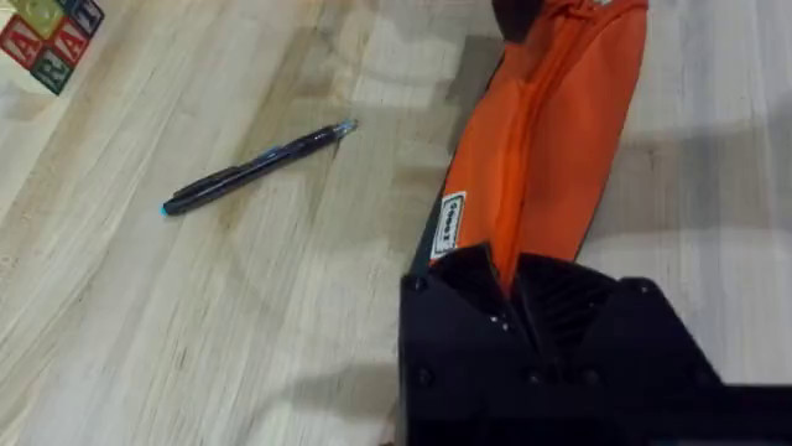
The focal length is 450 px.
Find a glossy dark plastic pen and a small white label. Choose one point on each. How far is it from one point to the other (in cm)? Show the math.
Glossy dark plastic pen: at (227, 180), depth: about 31.2 cm
Small white label: at (452, 206), depth: about 23.7 cm
Offset across the image: about 14.8 cm
Depth offset = 31.2 - 23.7 = 7.5 cm
Straight-line distance = sqrt(offset across the image^2 + depth offset^2) = sqrt(14.8^2 + 7.5^2) = 16.6 cm
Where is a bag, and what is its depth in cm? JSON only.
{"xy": [576, 60], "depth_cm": 22.7}
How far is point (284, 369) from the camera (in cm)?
26.3
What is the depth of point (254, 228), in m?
0.302
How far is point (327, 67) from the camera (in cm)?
35.4
